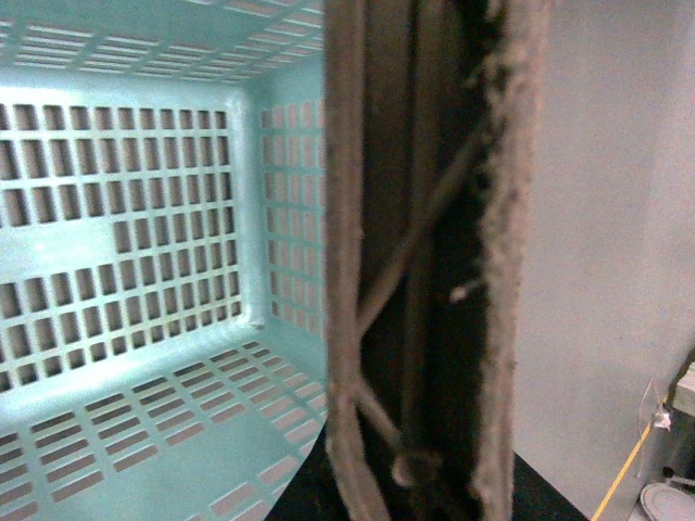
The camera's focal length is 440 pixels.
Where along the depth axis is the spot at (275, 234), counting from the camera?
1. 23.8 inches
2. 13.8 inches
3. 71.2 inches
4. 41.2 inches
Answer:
2.
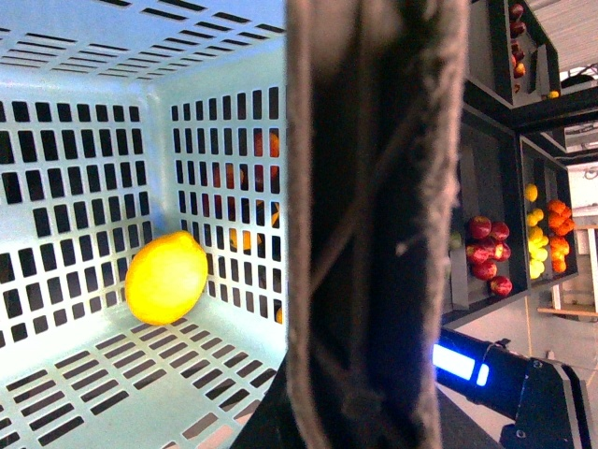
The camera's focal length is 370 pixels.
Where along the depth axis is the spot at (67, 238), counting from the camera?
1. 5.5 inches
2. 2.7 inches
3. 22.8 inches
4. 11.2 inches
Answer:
4.
